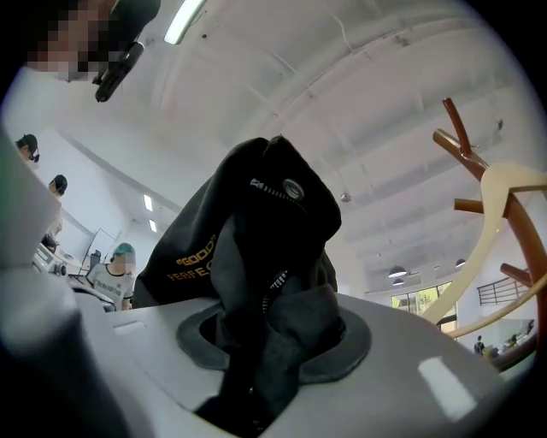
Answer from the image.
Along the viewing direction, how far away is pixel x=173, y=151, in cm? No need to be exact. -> 130 cm
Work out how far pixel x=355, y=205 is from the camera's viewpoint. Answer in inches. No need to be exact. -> 117 in
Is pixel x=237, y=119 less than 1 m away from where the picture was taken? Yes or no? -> no
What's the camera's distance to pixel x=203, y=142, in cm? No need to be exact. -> 161 cm
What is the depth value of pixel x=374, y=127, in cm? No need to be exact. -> 146 cm
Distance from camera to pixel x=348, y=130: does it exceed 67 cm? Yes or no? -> yes
